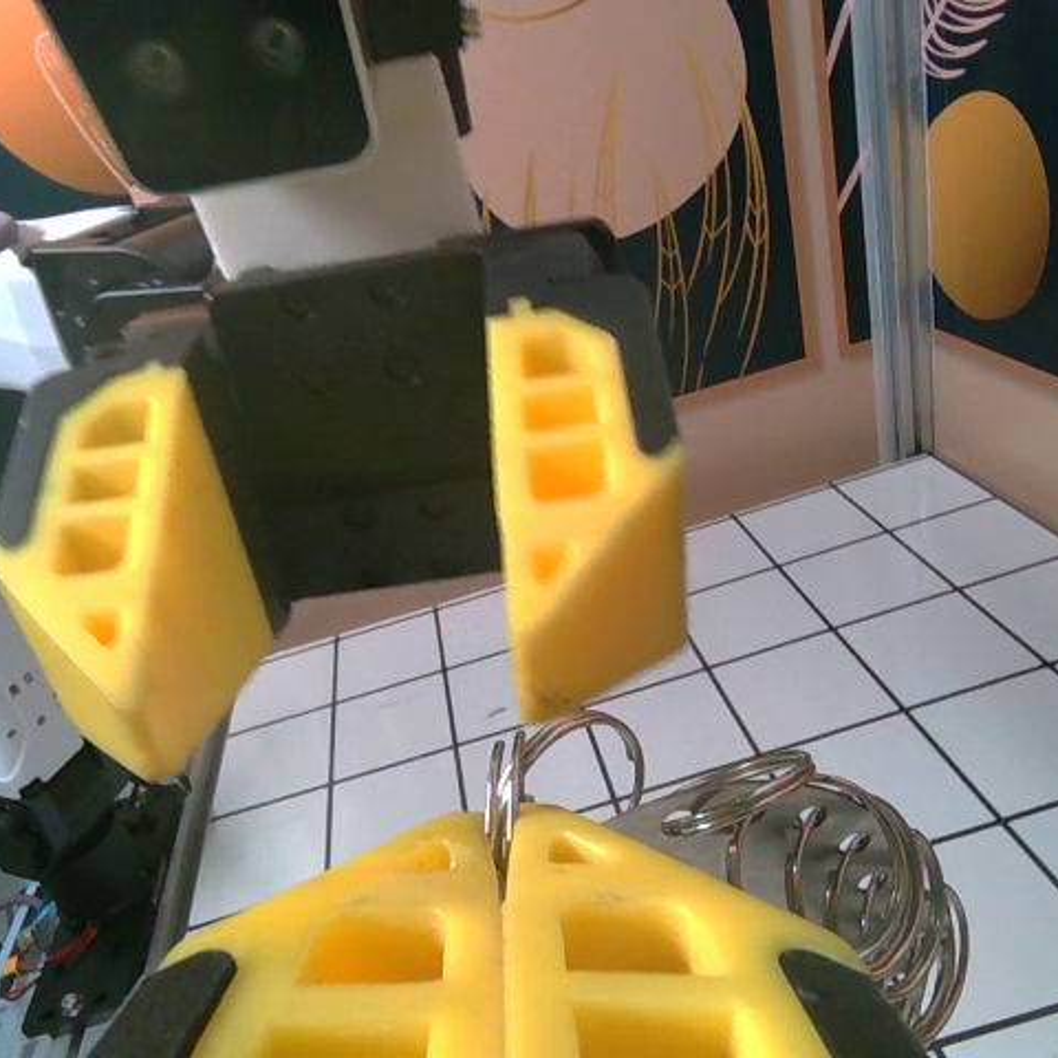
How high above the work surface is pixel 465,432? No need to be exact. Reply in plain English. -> Its height is 37 centimetres.
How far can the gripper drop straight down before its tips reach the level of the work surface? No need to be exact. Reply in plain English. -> The tips are 36 centimetres up.
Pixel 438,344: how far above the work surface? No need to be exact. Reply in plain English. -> It's 39 centimetres up.
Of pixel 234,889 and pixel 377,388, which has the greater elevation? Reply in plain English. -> Pixel 377,388 is higher.
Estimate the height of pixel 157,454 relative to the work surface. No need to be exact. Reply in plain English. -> It's 40 centimetres up.
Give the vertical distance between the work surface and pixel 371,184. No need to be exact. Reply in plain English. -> Its height is 42 centimetres.
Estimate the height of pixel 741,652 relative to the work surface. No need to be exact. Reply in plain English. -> It's 0 centimetres up.
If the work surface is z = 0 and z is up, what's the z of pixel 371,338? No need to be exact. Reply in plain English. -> Its height is 40 centimetres.
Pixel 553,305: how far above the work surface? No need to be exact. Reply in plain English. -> Its height is 40 centimetres.
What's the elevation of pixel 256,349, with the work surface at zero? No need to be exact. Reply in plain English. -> It's 40 centimetres up.
